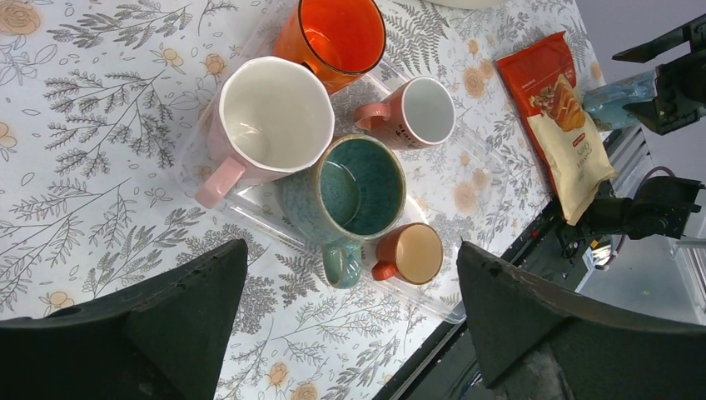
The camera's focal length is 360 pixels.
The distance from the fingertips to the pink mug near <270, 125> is 21.9 cm.
